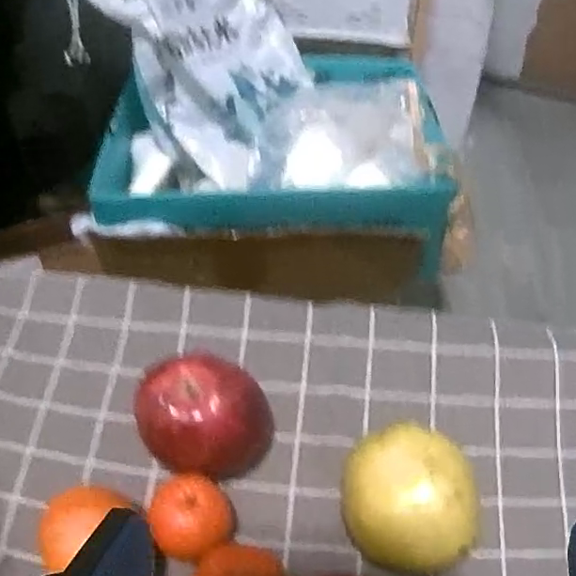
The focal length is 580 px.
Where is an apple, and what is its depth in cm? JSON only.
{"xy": [201, 412], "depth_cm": 28.5}
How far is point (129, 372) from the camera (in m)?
0.352
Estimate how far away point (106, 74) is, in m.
0.559
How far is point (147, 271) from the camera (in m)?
0.557
